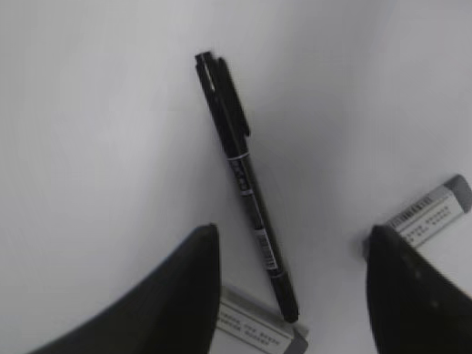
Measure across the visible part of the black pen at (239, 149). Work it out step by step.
Physical size ≈ 13.7 cm
Edges: (206, 52), (298, 316)
Size in the image = sqrt((298 - 206)^2 + (316 - 52)^2) = 280 px
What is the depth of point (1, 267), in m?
0.21
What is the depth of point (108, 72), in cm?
19.5
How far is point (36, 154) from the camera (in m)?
0.20
